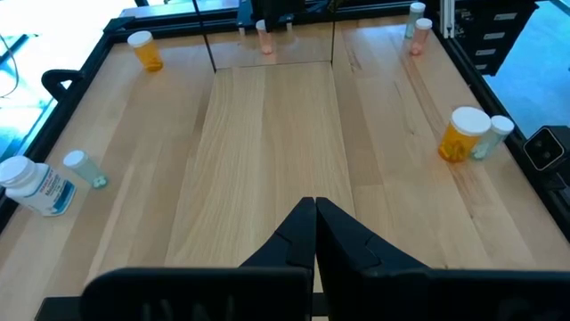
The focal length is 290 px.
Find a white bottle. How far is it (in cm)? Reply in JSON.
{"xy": [38, 187], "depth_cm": 36.3}
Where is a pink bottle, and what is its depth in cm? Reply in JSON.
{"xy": [422, 22], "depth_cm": 51.9}
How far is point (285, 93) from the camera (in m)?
0.45
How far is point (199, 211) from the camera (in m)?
0.34
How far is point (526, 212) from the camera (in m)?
0.35
